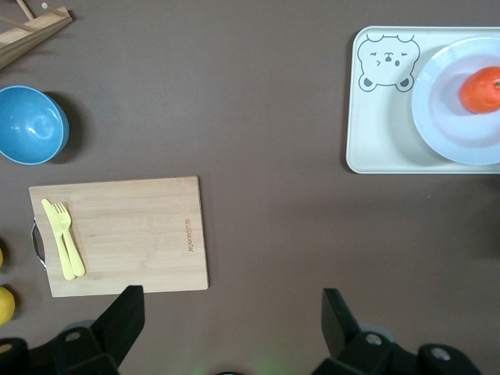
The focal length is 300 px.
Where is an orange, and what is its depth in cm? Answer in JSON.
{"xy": [480, 90], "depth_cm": 51.1}
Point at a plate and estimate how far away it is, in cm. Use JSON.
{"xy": [464, 137], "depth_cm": 58.4}
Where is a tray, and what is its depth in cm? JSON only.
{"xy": [386, 144], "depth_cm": 58.4}
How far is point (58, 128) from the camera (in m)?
0.559
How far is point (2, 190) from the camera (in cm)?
59.6
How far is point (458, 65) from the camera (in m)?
0.557
